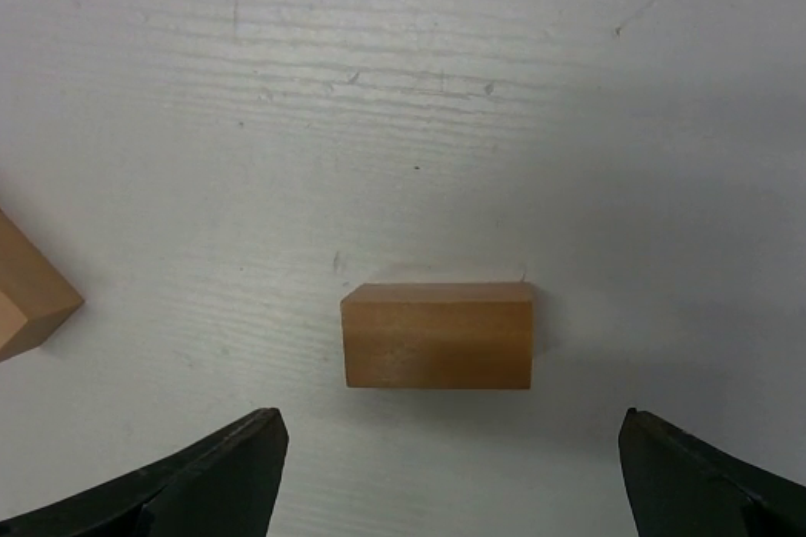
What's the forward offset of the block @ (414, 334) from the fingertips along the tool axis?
2.2 cm

